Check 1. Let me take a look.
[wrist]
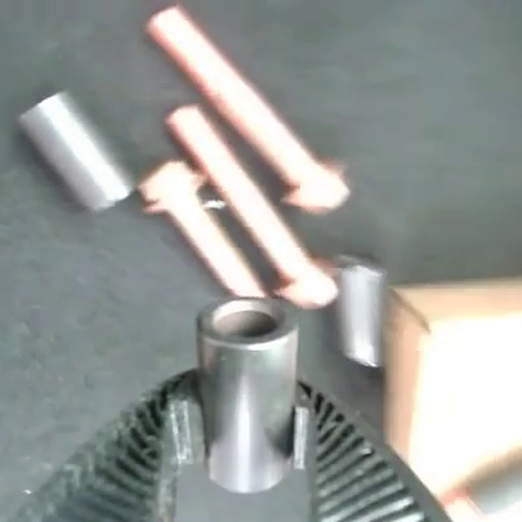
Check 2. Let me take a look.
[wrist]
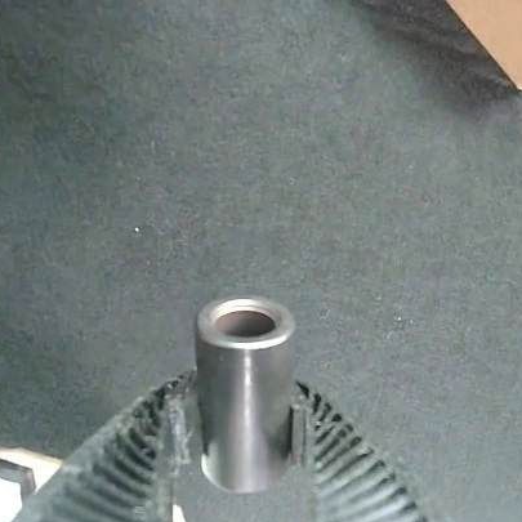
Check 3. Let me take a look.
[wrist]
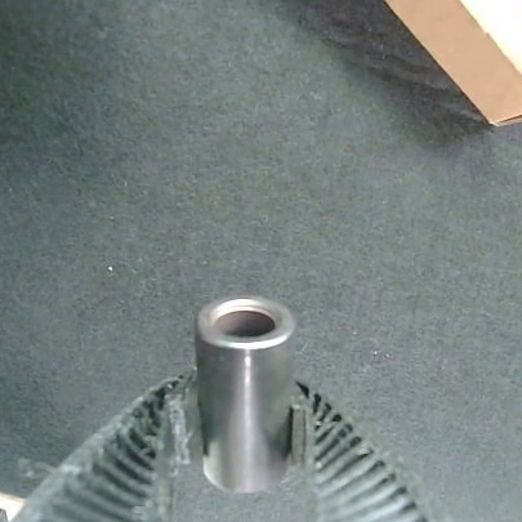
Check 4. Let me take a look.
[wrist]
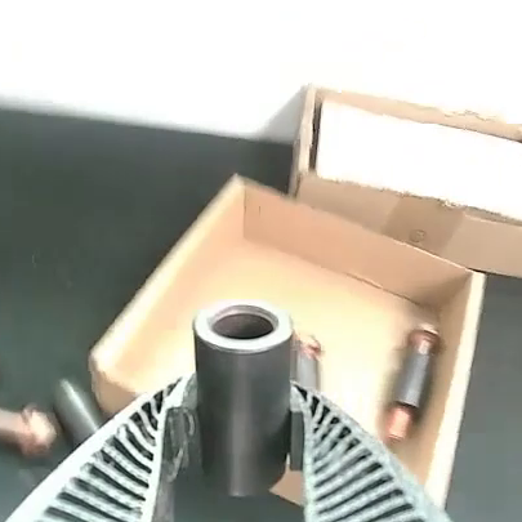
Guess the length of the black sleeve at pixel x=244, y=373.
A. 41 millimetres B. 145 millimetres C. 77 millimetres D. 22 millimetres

A. 41 millimetres

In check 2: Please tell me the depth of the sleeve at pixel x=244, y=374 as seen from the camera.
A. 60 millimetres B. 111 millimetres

B. 111 millimetres

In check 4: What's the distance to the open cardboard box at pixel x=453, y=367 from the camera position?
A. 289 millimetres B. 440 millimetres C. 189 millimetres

A. 289 millimetres

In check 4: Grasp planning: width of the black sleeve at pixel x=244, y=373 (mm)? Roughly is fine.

18 millimetres

